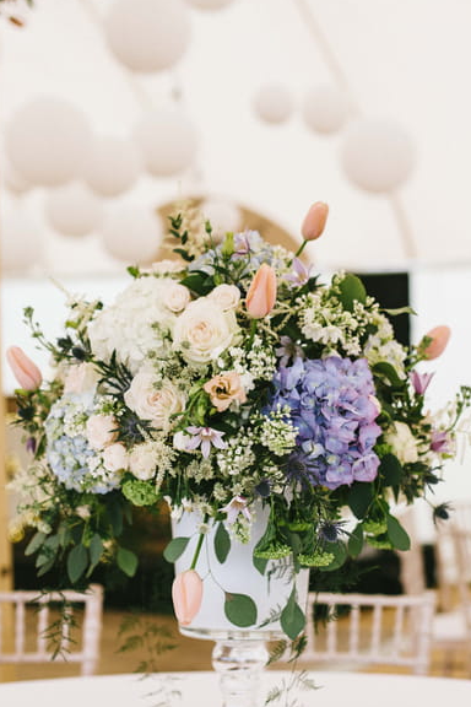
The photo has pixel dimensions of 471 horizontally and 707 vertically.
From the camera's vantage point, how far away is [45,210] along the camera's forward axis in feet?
23.1

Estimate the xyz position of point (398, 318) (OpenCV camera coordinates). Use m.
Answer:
(1.07, -0.23, 8.20)

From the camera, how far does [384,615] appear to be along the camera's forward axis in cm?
821

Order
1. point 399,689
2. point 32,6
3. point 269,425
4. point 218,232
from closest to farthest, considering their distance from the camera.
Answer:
point 269,425, point 218,232, point 399,689, point 32,6

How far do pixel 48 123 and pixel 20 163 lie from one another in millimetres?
203

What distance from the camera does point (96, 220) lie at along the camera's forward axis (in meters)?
6.94

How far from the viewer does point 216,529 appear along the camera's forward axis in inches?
72.2

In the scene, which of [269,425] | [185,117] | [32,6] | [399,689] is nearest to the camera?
[269,425]

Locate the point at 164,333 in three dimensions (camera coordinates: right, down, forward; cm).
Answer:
(-10, -3, 180)

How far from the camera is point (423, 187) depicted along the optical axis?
913cm

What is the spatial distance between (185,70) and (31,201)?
207 centimetres

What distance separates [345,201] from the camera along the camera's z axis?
31.4 ft

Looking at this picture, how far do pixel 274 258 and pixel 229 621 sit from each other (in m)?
0.55

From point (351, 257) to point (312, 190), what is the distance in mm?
784

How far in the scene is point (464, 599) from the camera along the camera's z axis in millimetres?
4790

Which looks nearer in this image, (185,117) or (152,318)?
(152,318)

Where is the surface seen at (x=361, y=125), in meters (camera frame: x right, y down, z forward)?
(0.55, -1.00, 5.48)

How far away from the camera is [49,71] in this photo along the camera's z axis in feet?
29.2

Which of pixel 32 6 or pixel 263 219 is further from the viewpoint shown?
pixel 263 219

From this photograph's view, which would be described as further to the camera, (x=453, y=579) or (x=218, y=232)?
(x=453, y=579)

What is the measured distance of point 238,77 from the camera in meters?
8.72

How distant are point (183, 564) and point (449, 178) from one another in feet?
24.3

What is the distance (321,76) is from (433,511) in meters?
7.11
